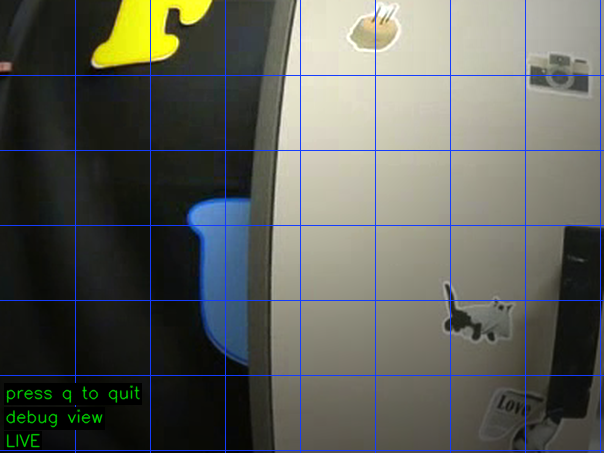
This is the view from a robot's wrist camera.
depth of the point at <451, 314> Estimated at 34.1 cm.
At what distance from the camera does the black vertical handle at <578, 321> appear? 28.2 cm, roughly.
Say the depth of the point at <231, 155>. 82.9 cm.
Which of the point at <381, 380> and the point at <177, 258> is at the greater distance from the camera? Farther: the point at <177, 258>
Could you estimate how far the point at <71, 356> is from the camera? 85.7 cm or so.
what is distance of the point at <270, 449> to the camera The depth is 37.5 cm.
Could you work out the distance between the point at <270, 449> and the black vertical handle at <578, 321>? Close to 26.9 cm.
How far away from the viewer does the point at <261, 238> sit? 38.0 cm or so.
